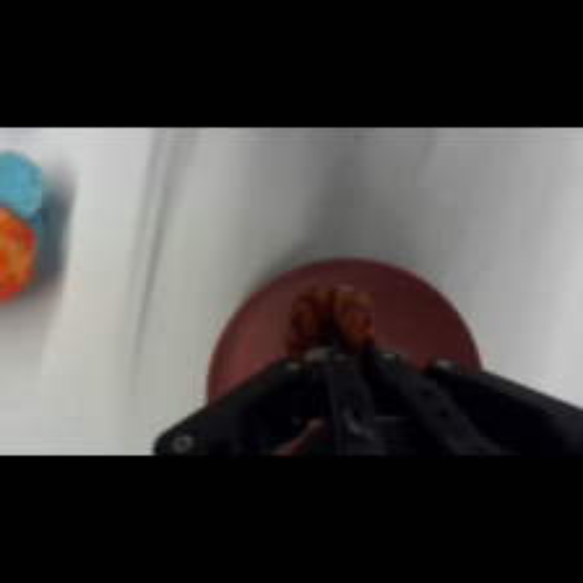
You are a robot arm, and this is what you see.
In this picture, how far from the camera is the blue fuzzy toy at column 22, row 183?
20.3 cm
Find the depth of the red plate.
21.7 cm
